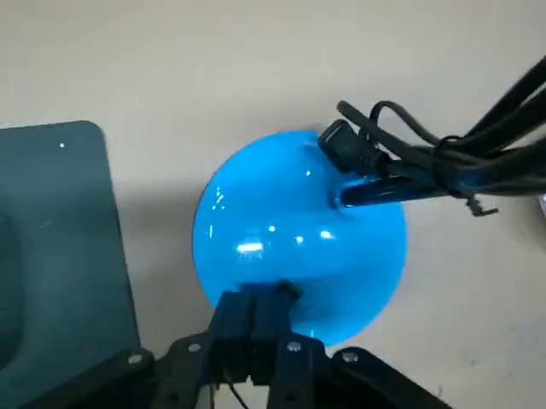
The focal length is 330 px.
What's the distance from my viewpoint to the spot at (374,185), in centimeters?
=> Its depth is about 15.9 centimeters.
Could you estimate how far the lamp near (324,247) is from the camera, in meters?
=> Around 0.213 meters.
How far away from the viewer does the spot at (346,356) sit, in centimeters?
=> Looks like 9.4 centimeters.
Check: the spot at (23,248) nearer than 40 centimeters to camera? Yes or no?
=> Yes
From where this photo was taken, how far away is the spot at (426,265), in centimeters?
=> 23.4 centimeters.
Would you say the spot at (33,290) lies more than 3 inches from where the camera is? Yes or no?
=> Yes
